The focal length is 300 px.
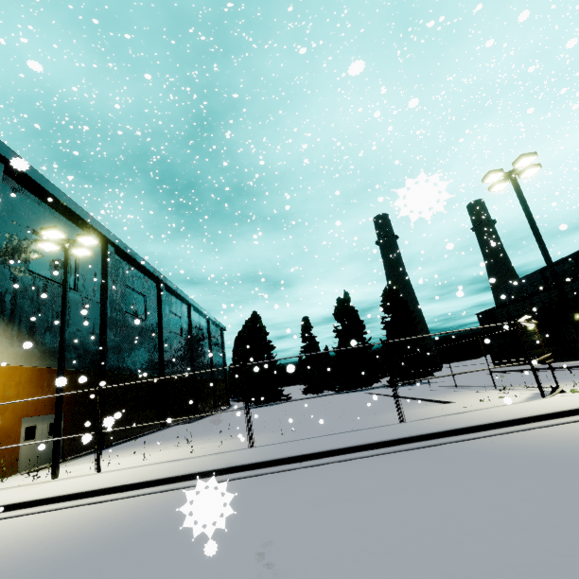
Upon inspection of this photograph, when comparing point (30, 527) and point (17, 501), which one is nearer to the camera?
point (30, 527)

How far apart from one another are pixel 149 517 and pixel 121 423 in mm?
20246

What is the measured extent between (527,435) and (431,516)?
17.4ft

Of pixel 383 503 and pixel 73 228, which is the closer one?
pixel 383 503

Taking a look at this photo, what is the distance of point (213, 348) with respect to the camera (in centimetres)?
5449

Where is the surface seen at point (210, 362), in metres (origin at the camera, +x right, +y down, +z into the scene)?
(-13.32, 12.50, 50.70)

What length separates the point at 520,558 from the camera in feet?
10.7

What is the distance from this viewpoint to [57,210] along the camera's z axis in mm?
19702

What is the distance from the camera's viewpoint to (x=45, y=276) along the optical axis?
59.5 feet

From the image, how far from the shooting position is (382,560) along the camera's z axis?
360 centimetres

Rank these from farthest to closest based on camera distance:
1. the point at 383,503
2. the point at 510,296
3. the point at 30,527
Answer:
the point at 510,296, the point at 30,527, the point at 383,503

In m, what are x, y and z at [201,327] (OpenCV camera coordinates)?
(-14.31, 6.34, 48.77)

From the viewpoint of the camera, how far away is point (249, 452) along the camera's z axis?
10031mm

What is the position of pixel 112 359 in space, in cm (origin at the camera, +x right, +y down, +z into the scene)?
(-1316, 529, 2232)

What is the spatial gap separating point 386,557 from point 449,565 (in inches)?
28.1

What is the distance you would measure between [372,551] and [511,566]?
1.52 m

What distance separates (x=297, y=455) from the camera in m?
8.58

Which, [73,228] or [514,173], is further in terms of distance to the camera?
[73,228]

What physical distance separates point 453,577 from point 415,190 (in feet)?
14.2

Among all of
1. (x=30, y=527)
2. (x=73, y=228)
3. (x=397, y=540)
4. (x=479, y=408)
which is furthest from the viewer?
(x=73, y=228)

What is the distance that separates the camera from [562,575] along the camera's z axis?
292cm

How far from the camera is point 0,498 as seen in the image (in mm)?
9255

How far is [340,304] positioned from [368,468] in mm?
36480
